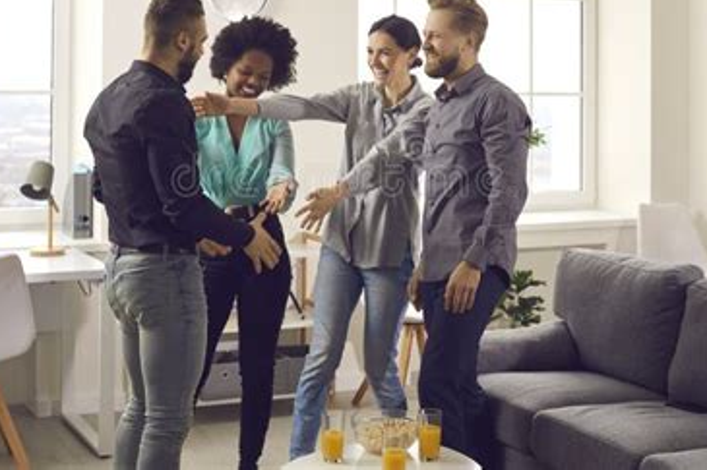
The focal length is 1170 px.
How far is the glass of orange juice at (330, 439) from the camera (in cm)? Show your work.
Edges: (334, 409), (330, 463)
Real size ≈ 12.8 cm
Size in pixels = √((334 - 330)² + (463 - 409)²) = 54 px
Distance = focal length · real size / size in pixels = 1170 · 12.8 / 54 = 277.3 cm
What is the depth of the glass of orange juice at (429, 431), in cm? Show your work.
Edges: (429, 408), (429, 461)
Real size ≈ 12.6 cm
Size in pixels = 461 - 408 = 53 px
Distance = focal length · real size / size in pixels = 1170 · 12.6 / 53 = 278.2 cm
